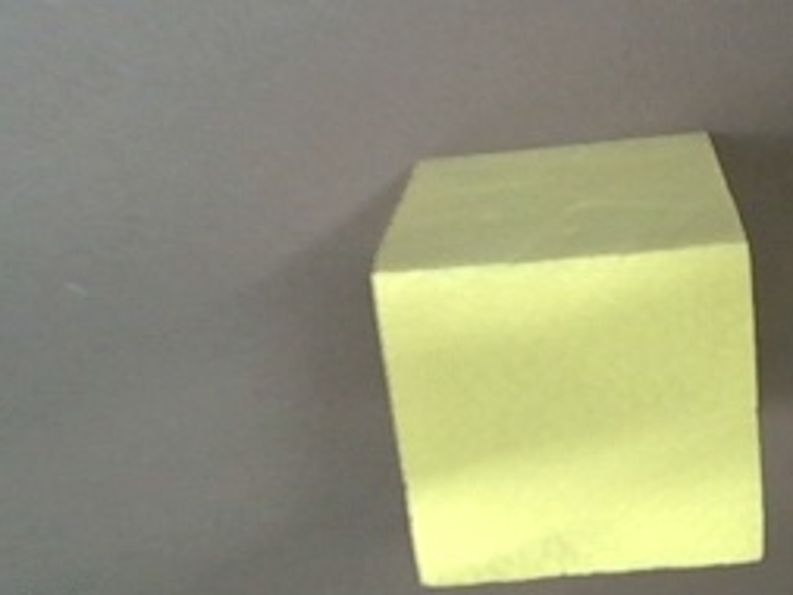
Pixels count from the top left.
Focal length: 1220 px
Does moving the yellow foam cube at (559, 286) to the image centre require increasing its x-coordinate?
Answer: No.
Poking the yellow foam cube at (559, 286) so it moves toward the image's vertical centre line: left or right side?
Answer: Right.
